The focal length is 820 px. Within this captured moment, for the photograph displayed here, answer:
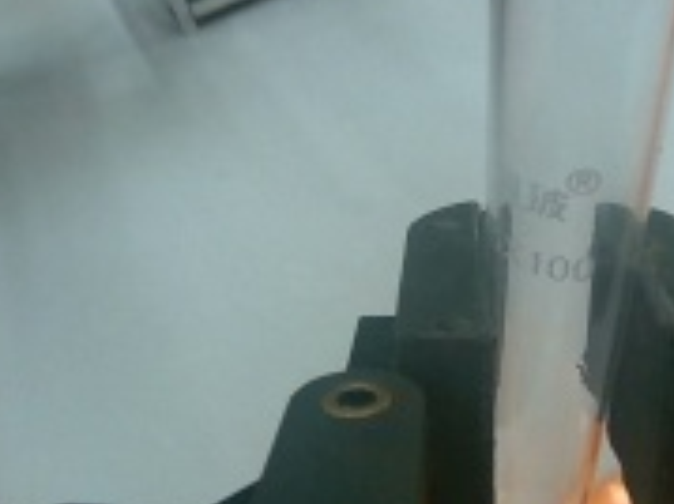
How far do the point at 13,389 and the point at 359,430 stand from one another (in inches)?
9.23

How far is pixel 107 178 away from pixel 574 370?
0.949ft

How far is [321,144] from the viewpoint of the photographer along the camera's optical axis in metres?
0.33

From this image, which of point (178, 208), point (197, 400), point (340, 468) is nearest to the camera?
point (340, 468)

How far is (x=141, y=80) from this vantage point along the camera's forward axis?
1.298 ft

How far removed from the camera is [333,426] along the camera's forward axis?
2.76 inches

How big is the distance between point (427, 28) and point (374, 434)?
1.060 feet

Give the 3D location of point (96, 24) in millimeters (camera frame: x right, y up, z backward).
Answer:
(-119, 115, -446)

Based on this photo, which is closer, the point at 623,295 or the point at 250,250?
the point at 623,295

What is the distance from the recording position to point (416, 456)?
65mm

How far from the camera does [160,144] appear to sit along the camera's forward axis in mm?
354

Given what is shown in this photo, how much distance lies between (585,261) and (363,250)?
0.660ft

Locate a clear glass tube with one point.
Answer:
[574,171]

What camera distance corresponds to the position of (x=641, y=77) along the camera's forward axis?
68 mm

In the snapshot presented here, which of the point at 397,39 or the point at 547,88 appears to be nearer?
the point at 547,88

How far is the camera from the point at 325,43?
14.95 inches

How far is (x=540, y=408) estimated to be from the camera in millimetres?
89

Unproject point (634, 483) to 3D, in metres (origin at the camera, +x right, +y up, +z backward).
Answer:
(0.031, -0.025, -0.082)
